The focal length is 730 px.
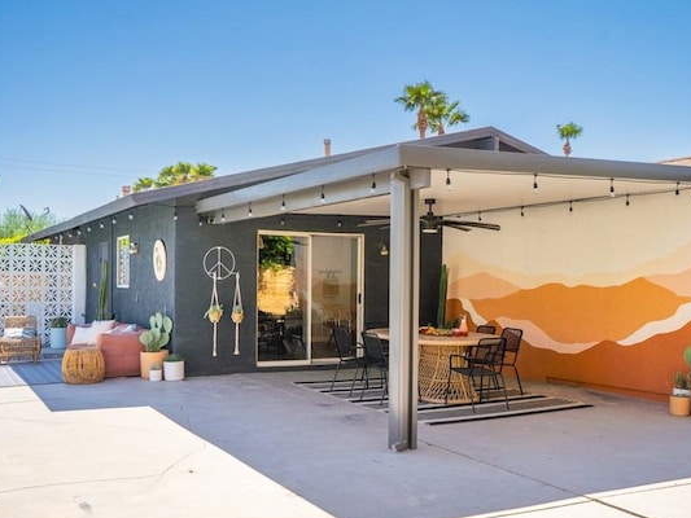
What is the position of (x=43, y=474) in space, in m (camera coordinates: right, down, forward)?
(-2.16, 1.54, 5.28)

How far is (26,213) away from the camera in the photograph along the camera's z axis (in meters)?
34.0

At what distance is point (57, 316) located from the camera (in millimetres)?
14330

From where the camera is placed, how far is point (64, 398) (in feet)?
27.9

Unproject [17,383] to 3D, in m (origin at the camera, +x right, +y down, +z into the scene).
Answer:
(-4.24, 1.62, 9.58)

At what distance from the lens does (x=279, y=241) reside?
11.0 metres

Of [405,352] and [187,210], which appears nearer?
[405,352]

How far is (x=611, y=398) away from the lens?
8668mm

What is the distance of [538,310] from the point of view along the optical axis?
10.1 metres

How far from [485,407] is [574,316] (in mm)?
2289

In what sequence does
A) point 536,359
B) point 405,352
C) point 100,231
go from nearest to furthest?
point 405,352, point 536,359, point 100,231

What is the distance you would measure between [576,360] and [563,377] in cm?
34

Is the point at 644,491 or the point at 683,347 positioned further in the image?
the point at 683,347

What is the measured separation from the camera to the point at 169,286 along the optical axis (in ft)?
34.2

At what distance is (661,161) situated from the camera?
12.0 metres

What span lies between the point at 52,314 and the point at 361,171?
999cm

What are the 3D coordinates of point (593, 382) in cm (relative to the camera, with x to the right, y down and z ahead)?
(317, 159, 929)

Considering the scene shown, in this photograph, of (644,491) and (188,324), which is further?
(188,324)

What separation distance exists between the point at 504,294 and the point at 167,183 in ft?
80.4

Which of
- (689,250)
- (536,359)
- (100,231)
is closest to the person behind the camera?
(689,250)

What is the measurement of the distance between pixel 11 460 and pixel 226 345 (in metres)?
4.89

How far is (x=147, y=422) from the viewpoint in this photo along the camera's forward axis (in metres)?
7.09

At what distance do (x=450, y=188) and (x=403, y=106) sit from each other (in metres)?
14.9
